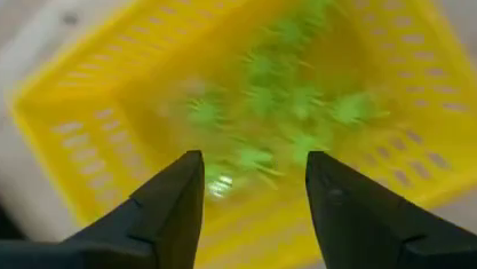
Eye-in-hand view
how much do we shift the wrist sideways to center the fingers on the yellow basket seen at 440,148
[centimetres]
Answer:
Right by 7 centimetres
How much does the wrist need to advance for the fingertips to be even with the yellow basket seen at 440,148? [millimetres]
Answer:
Approx. 25 millimetres
